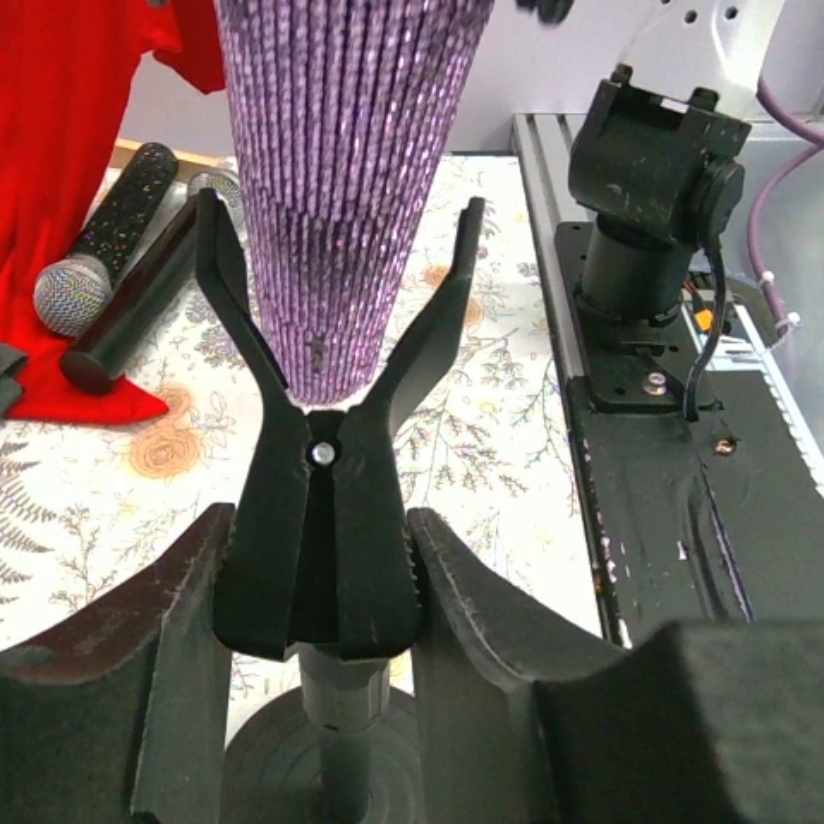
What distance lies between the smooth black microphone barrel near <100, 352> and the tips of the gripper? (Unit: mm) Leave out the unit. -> 335
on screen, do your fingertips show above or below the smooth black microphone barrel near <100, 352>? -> Below.
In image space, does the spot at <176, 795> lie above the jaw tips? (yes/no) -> No.
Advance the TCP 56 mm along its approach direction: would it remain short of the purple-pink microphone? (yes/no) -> No.
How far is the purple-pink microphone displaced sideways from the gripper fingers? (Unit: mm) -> right by 3
